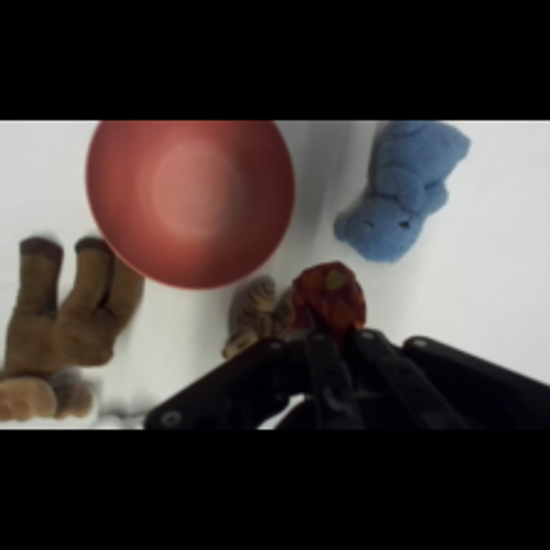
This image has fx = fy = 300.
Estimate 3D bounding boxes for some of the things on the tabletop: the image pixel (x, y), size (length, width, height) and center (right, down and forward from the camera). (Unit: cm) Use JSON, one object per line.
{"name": "blue stuffed bear", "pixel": [413, 160], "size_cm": [14.1, 7.7, 6.6], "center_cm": [12.3, -8.4, 30.2]}
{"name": "red bowl", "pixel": [200, 205], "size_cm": [17.5, 15.7, 5.3], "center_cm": [-7.5, -7.1, 29.3]}

